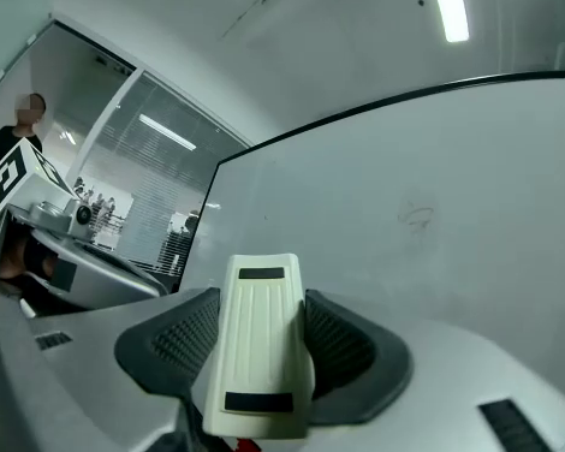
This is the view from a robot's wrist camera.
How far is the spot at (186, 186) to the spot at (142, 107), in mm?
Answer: 714 mm
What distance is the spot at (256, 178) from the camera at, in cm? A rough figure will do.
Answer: 55 cm
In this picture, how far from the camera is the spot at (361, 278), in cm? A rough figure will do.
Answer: 28 cm
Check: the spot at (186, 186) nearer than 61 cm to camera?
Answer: no
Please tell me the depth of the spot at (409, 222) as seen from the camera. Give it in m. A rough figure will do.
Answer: 0.25 m
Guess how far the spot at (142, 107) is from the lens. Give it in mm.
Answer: 935 mm
